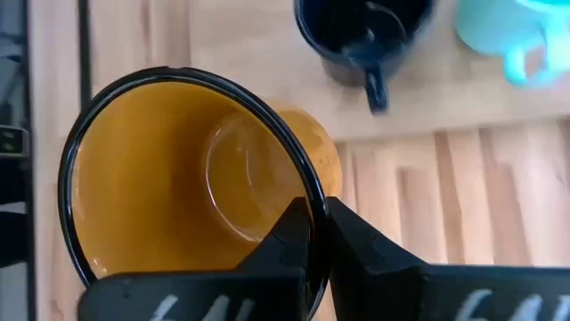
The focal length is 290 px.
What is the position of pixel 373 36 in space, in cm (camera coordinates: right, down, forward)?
(8.2, -12.3, 28.3)

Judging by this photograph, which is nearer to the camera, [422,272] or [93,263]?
[422,272]

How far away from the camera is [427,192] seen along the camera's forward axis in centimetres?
31.2

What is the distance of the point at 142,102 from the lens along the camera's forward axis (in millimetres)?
108

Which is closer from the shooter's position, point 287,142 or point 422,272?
point 422,272

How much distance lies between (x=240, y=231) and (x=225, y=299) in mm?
112

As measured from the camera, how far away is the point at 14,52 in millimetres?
466

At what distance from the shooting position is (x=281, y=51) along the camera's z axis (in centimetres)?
31.0

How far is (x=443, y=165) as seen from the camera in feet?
1.016

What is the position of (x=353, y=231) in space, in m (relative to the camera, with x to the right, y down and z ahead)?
(0.016, 0.018, 0.076)

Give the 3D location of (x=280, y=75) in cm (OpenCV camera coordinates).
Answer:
(-1.1, -9.2, 30.9)

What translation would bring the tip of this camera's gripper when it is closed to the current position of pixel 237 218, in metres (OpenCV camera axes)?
(-0.038, 0.011, 0.036)

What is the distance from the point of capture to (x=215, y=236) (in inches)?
5.58

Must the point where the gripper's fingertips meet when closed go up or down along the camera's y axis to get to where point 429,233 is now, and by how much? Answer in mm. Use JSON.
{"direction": "down", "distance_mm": 59}

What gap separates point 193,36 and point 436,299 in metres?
0.369

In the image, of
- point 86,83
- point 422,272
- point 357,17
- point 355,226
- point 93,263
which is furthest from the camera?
point 86,83

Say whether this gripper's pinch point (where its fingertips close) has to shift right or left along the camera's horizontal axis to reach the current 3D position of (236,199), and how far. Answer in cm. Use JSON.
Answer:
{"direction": "left", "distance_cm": 3.8}

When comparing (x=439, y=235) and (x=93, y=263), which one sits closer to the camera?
(x=93, y=263)

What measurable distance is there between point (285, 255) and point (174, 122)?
3.44 inches

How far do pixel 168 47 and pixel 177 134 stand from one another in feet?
1.075

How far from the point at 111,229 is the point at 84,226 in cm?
1.0

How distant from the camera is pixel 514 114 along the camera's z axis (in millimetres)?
258

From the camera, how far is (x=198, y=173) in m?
0.147

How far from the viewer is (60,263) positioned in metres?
0.429

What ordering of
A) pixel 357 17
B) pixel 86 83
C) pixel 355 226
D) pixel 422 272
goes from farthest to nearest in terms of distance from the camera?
pixel 86 83
pixel 357 17
pixel 355 226
pixel 422 272

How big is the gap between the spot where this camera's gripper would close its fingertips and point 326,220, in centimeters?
2.1

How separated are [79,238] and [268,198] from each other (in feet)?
0.255
